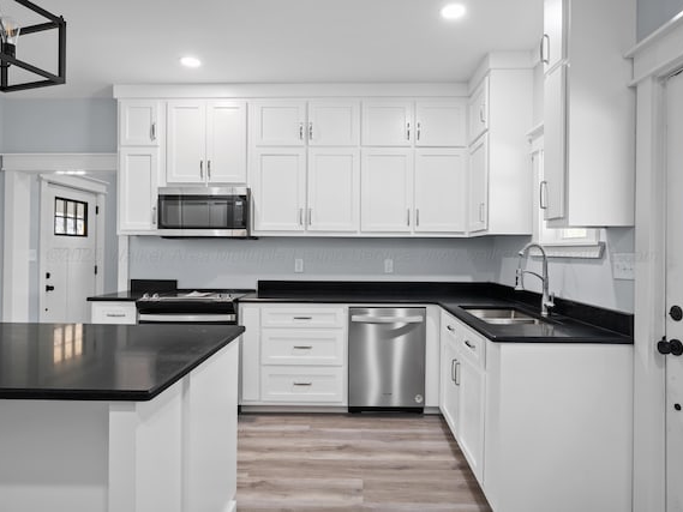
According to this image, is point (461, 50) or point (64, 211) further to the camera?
point (64, 211)

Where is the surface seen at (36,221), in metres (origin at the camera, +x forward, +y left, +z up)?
(4.84, 3.01, 0.34)

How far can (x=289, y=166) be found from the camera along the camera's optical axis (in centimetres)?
378

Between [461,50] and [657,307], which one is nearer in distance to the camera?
[657,307]

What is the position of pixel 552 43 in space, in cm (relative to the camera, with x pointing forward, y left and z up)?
(222, -98, 99)

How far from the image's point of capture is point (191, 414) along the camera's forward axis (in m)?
1.52

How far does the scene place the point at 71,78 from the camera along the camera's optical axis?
12.2ft

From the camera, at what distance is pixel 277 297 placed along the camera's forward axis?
3.69 metres

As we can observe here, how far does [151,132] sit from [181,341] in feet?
8.41

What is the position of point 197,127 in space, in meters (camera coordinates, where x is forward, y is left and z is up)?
(3.80, 1.13, 1.01)

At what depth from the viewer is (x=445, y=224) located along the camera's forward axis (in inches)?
148

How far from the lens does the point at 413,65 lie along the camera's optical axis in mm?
3377

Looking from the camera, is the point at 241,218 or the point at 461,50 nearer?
the point at 461,50

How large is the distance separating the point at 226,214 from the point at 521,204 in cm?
215

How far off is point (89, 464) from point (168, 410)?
25cm

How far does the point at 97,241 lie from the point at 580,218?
5667 millimetres

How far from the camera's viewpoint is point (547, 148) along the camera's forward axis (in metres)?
2.25

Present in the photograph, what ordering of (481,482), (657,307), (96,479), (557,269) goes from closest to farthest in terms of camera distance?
(96,479) < (657,307) < (481,482) < (557,269)

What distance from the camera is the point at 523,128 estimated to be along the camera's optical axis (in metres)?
3.24

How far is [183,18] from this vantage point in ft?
9.03

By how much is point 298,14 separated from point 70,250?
4.15 m

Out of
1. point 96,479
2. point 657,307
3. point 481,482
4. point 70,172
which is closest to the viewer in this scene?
point 96,479

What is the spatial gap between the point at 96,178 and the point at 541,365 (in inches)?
218
